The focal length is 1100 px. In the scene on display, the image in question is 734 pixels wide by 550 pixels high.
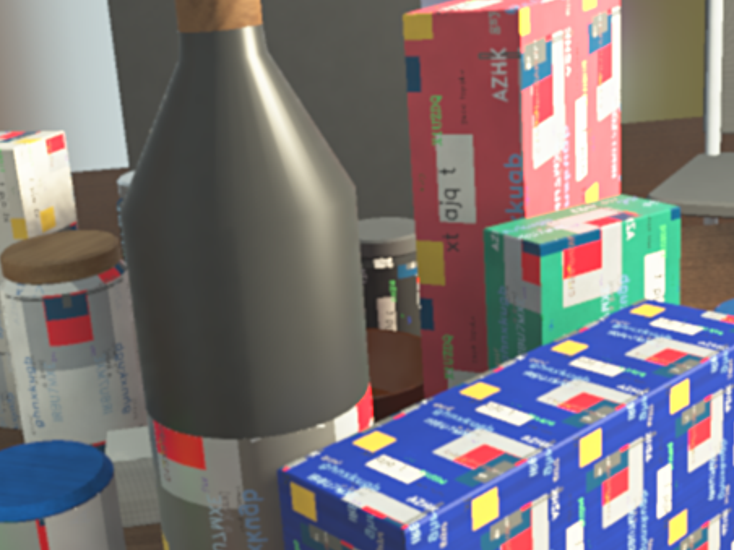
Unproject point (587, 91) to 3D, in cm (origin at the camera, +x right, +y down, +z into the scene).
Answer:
(12.8, -10.7, 65.4)

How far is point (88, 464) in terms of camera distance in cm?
44.9

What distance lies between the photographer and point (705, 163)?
2.294m

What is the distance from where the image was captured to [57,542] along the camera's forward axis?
1.390 ft

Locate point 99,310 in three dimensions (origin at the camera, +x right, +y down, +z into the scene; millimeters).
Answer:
(-164, 22, 667)

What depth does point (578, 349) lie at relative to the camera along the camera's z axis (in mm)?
453

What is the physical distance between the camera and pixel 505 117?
21.74 inches

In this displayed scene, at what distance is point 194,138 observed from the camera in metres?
0.373

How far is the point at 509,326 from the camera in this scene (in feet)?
1.758

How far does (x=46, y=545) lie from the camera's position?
422 millimetres

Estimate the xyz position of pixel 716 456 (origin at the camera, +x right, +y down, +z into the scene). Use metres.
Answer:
(0.138, 0.072, 0.452)

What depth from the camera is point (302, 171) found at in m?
0.379
